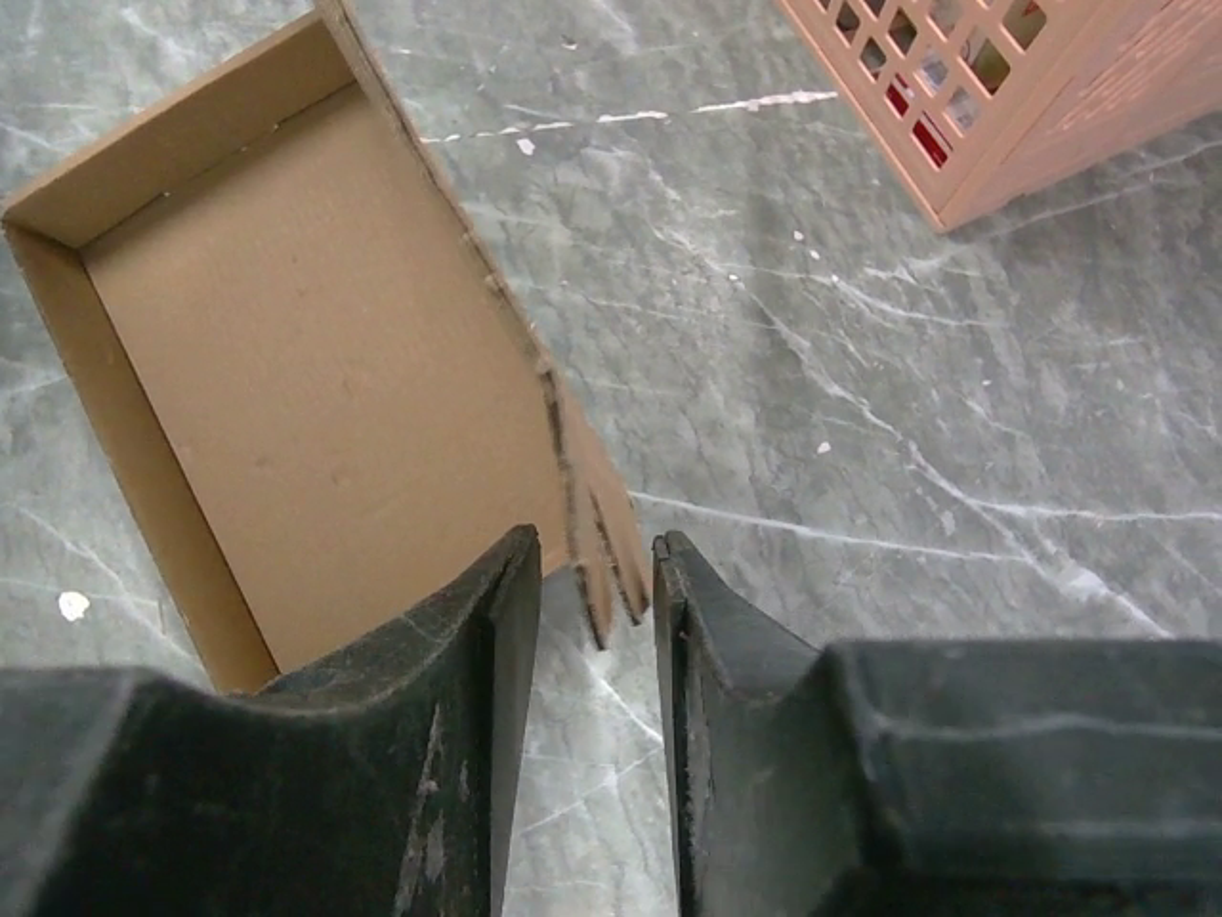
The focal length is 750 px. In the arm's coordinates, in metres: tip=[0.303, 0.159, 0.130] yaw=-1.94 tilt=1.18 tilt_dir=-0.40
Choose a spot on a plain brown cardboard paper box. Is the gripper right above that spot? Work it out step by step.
Plain brown cardboard paper box: pixel (329, 405)
Going straight down, the gripper lands at: (593, 601)
Error right in the picture ~ -0.097 m
Error up in the picture ~ 0.067 m
Picture right, in the arm's axes = (cos(yaw), sin(yaw)) = (cos(-1.94), sin(-1.94)) = (-0.361, -0.933)
Picture up, in the arm's axes = (-sin(yaw), cos(yaw)) = (0.933, -0.361)
Move = error right * picture right + error up * picture up = -0.097 * (-0.361, -0.933) + 0.067 * (0.933, -0.361) = (0.098, 0.066) m
Goal = tip + move = (0.303, 0.159) + (0.098, 0.066) = (0.401, 0.225) m
Length of the move = sqrt(0.098**2 + 0.066**2) = 0.118 m
Lined up (within 0.02 m)? 0.118 >= 0.02, so no
